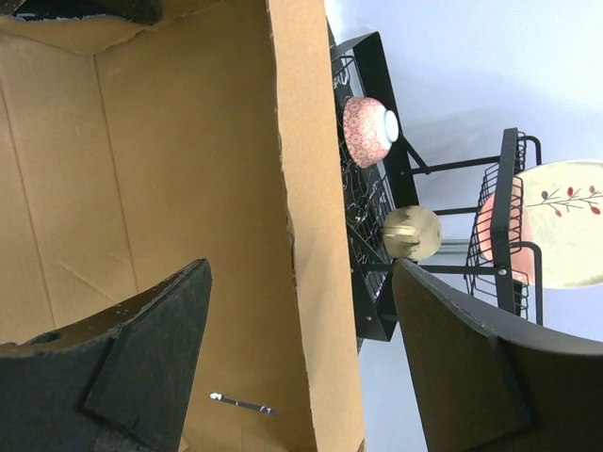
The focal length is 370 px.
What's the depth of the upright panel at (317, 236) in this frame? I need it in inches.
6.7 inches
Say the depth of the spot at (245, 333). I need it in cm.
24.7 centimeters
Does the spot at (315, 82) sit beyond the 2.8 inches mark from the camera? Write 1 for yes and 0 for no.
1
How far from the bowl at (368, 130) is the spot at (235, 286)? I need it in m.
0.399 meters
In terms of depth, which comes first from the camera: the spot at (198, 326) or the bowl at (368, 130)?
the spot at (198, 326)
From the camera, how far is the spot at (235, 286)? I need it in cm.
24.4 centimeters
